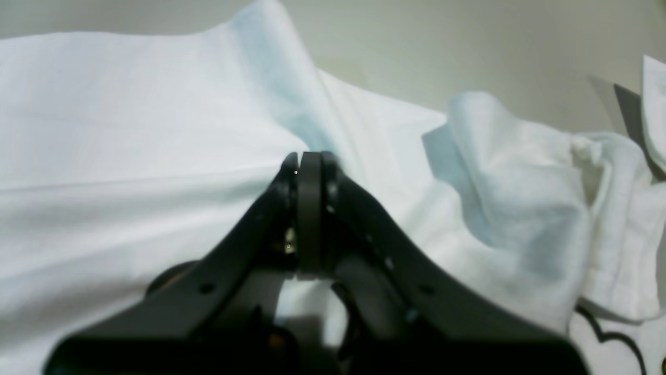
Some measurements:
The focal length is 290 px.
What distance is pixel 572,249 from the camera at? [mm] about 126 mm
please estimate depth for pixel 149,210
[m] about 0.138 m
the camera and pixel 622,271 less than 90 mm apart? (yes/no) no
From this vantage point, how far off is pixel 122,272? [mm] about 130 mm
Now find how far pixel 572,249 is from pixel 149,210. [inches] about 7.8 in
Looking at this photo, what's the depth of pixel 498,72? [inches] about 8.6 in
